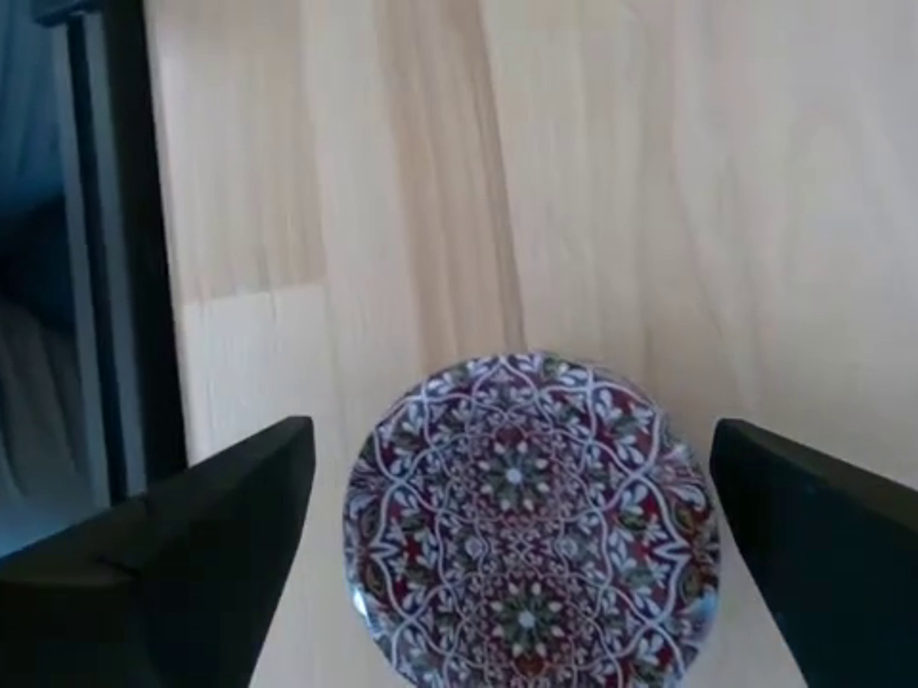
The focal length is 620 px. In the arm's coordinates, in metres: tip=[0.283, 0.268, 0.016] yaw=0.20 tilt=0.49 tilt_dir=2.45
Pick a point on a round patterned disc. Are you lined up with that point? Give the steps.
Round patterned disc: at (523, 516)
Spot straight below the gripper: (522, 446)
Gap right in the picture ≈ 0.002 m
Gap up in the picture ≈ -0.010 m
Picture right, in the arm's axes = (cos(yaw), sin(yaw)) = (cos(0.20), sin(0.20)) = (0.980, 0.199)
Picture up, in the arm's axes = (-sin(yaw), cos(yaw)) = (-0.199, 0.980)
Move = gap right · picture right + gap up · picture up = 0.002 · (0.980, 0.199) + (-0.010) · (-0.199, 0.980) = (0.004, -0.009) m
Target = tip + move = (0.283, 0.268) + (0.004, -0.009) = (0.287, 0.259) m
Distance to move = √(0.004² + (-0.009)²) = 0.010 m
Lined up (within 0.02 m)? 0.010 < 0.02, so yes
